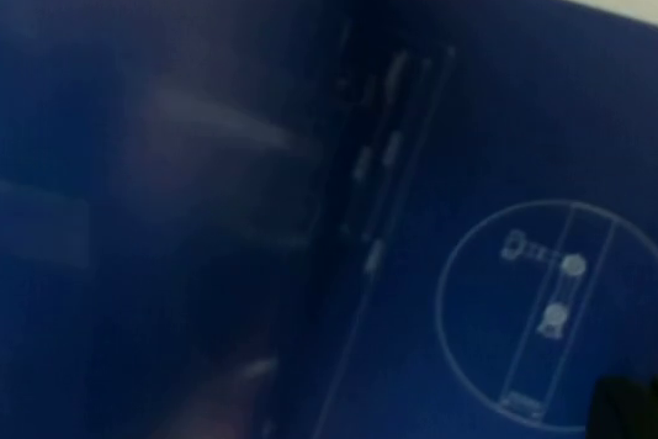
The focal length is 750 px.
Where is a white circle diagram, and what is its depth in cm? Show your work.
Pixel: (558, 296)
Edges: (456, 376), (654, 244)
Span in the image = sqrt((654 - 456)**2 + (376 - 244)**2) = 238 px
True span ~ 4.0 cm
Distance = focal length * true span / span in the image = 750 * 4.0 / 238 = 12.6 cm
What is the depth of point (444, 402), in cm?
13.3
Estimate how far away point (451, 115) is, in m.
0.13
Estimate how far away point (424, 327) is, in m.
0.13
